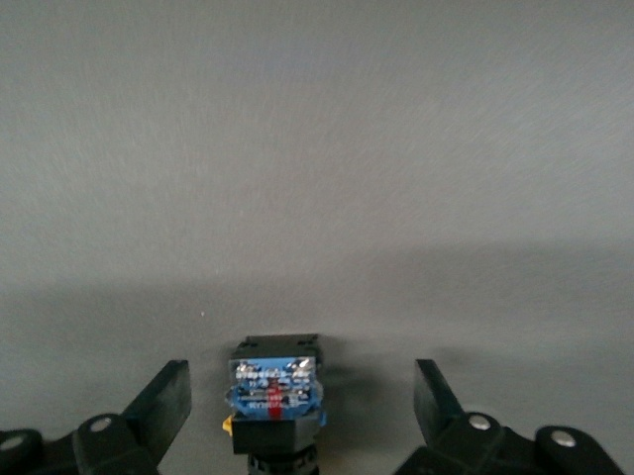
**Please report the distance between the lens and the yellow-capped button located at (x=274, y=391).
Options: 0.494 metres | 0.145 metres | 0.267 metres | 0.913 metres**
0.145 metres

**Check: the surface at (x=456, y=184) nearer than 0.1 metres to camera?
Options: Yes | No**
No

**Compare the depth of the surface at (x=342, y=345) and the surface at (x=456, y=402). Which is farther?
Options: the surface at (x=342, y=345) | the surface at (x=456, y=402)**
the surface at (x=342, y=345)

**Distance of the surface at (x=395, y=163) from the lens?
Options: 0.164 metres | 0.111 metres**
0.164 metres

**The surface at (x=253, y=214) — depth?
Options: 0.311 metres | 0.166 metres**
0.166 metres

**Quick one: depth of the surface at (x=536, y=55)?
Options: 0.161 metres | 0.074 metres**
0.161 metres

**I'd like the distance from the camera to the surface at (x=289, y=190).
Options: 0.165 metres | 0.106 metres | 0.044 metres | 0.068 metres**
0.165 metres

